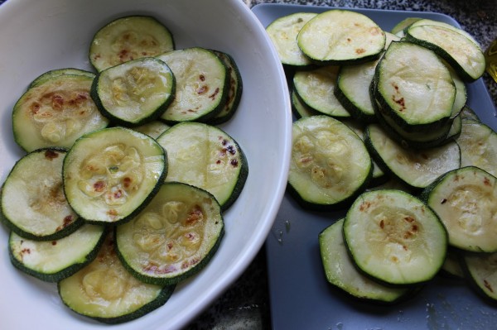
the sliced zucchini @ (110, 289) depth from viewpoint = 372 mm
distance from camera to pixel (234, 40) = 432 mm
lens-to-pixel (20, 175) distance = 392 mm
